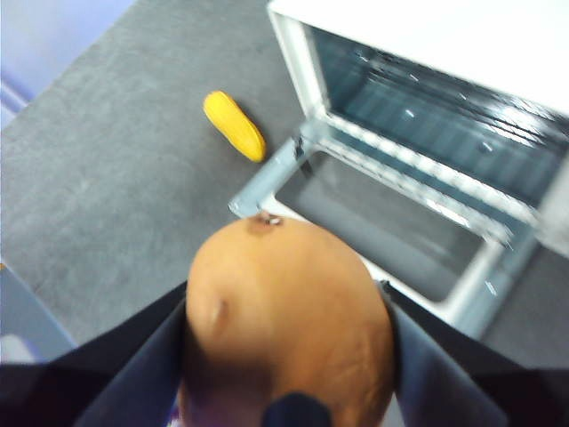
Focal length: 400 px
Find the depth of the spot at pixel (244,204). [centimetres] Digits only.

46.8

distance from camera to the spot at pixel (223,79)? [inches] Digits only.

25.2

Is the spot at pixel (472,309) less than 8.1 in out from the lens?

no

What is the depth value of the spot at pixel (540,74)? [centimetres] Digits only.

27.0

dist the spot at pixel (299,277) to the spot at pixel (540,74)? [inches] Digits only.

10.4

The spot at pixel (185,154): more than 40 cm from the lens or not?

yes

